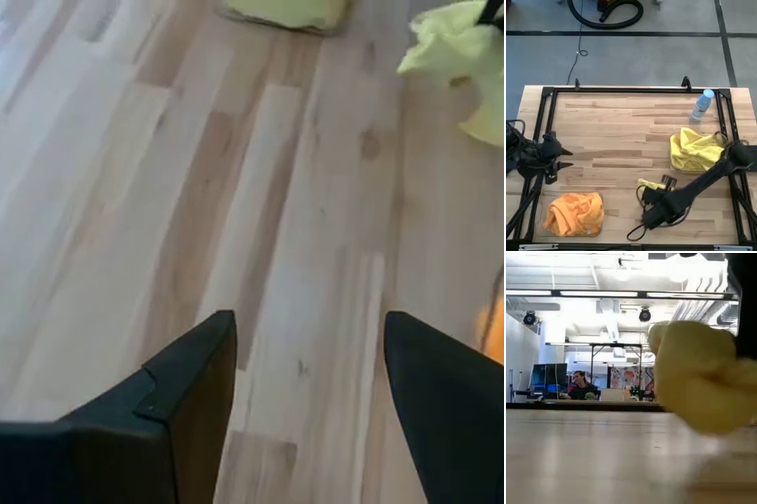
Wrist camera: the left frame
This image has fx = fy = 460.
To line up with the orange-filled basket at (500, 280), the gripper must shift right.
